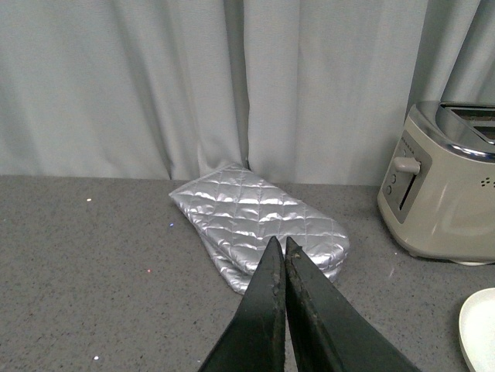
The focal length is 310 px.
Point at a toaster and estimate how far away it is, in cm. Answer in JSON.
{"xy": [437, 190], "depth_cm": 37.9}
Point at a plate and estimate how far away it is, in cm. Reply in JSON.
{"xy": [476, 318], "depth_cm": 36.5}
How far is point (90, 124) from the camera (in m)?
0.536
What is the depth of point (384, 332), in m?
0.359
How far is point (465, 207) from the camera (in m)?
0.375
